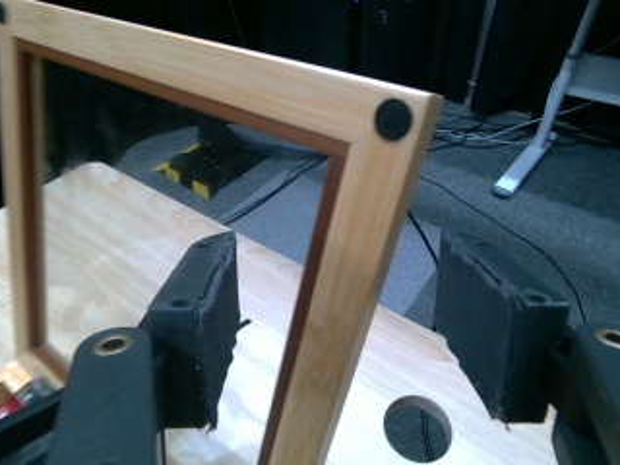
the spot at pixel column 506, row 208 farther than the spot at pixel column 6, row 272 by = 1.0 m
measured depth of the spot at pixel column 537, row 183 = 1.5 m
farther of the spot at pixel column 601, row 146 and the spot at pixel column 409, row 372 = the spot at pixel column 601, row 146
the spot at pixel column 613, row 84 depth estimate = 1.4 m
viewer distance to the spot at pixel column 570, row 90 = 1.5 m
